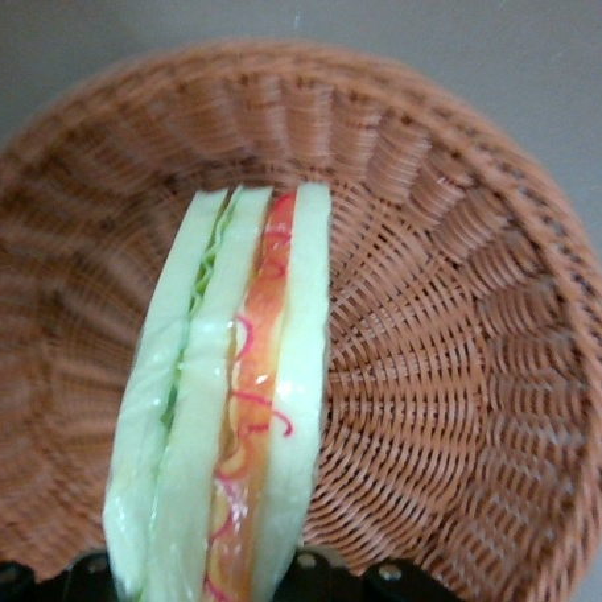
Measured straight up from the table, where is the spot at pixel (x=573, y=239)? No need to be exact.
55 mm
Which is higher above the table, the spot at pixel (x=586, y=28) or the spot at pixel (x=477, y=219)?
the spot at pixel (x=477, y=219)
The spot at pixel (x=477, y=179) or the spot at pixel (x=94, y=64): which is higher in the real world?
the spot at pixel (x=477, y=179)
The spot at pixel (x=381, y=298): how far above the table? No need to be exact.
16 mm
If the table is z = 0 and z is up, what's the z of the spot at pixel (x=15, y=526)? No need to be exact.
40 mm
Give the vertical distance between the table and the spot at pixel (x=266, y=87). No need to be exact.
50 mm
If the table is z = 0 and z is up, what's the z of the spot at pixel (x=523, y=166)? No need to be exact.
55 mm
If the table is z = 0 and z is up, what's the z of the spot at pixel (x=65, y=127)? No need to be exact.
57 mm
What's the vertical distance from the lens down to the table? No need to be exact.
250 mm
